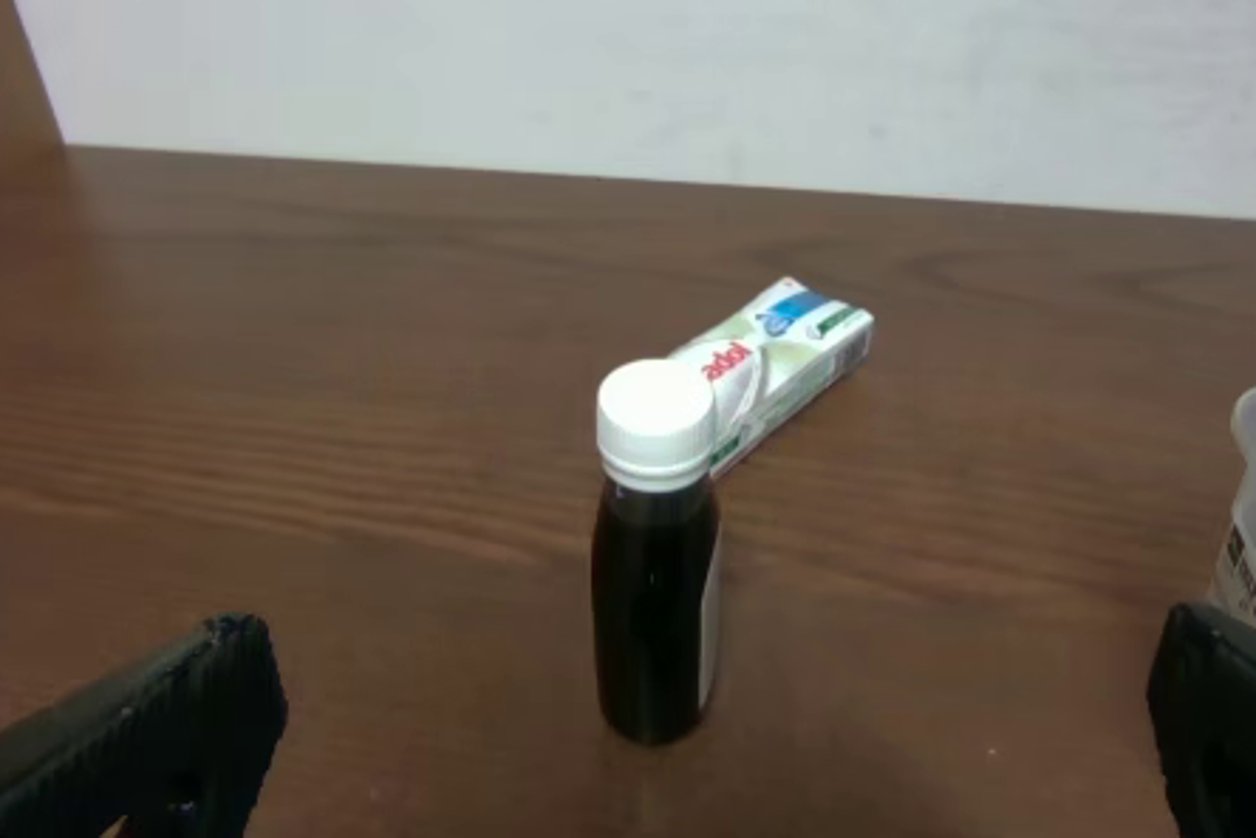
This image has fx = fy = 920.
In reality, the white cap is 2.9 cm wide.
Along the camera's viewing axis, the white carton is 40.6 cm out.
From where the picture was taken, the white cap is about 23.1 cm away.
